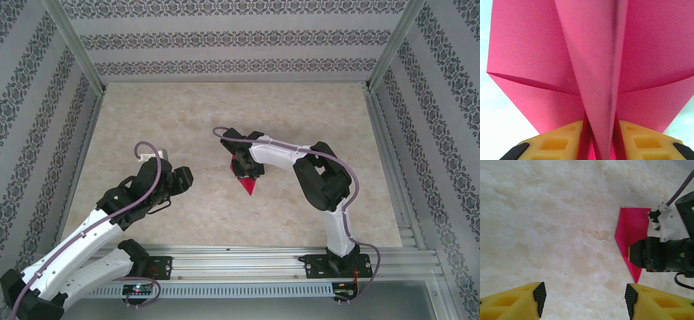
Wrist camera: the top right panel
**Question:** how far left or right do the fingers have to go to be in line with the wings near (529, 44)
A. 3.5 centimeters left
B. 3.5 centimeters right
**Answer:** A.

